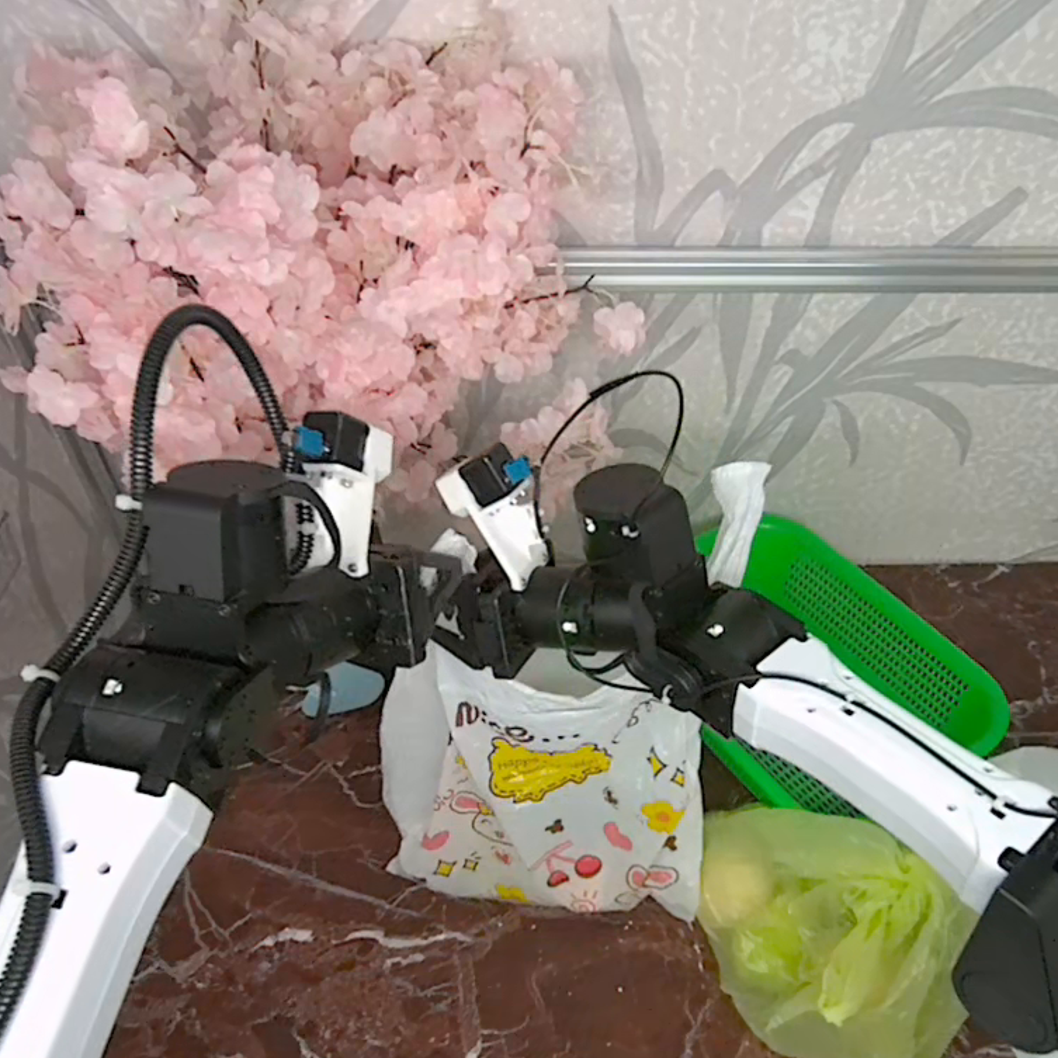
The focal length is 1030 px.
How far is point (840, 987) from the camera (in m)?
0.753
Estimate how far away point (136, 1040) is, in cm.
88.0
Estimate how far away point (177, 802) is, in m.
0.456
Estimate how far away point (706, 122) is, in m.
0.888
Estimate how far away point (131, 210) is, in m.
0.566
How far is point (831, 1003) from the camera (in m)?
0.745
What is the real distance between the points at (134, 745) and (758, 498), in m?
0.467
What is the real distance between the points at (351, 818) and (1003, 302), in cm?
82.3
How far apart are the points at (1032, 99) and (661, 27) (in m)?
0.320
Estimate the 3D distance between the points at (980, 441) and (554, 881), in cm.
68.5
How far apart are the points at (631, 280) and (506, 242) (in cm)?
27.4
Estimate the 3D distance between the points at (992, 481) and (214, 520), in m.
0.960
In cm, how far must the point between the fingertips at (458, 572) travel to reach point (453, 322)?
19.7
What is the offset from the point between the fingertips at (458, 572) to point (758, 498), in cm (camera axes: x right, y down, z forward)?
21.1, -5.9, 6.0
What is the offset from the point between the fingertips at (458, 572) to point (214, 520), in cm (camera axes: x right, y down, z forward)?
-8.5, -0.6, -21.5
